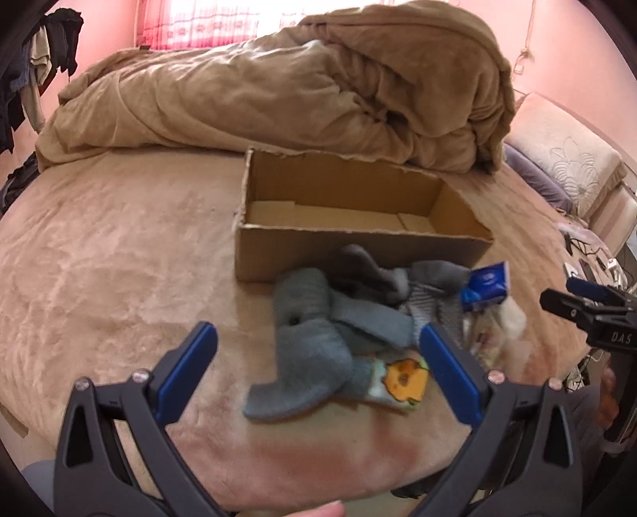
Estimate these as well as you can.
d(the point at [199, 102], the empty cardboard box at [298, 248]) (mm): 347
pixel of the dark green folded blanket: Not in frame.
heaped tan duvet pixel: [279, 88]
